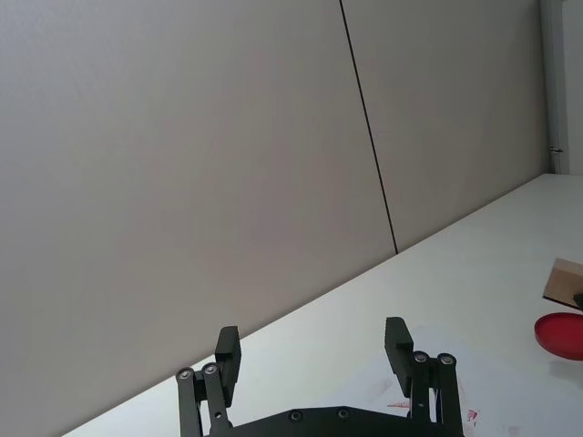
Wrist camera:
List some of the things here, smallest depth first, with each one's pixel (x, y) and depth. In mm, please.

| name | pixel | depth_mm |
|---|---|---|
| white paper sheet | [496, 400] | 321 |
| red bowl | [561, 334] | 365 |

